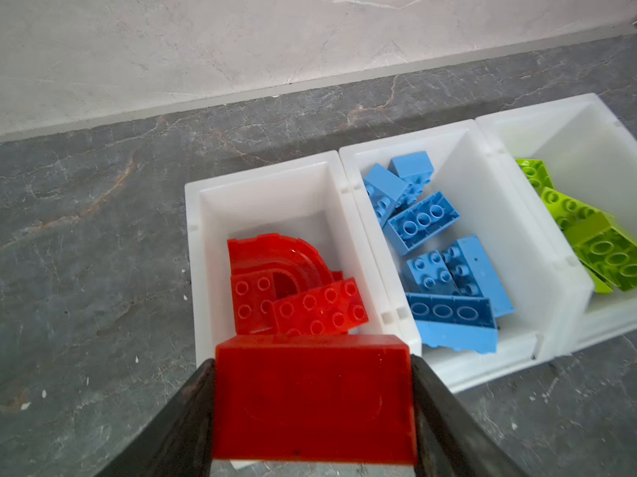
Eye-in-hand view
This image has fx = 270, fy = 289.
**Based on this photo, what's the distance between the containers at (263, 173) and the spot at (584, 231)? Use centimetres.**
About 25.8 centimeters

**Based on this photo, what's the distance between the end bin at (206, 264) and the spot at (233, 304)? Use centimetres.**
About 4.0 centimeters

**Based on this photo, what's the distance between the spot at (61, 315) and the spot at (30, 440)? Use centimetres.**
About 8.7 centimeters

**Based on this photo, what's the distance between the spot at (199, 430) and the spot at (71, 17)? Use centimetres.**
About 36.9 centimeters

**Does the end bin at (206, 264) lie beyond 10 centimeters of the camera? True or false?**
True

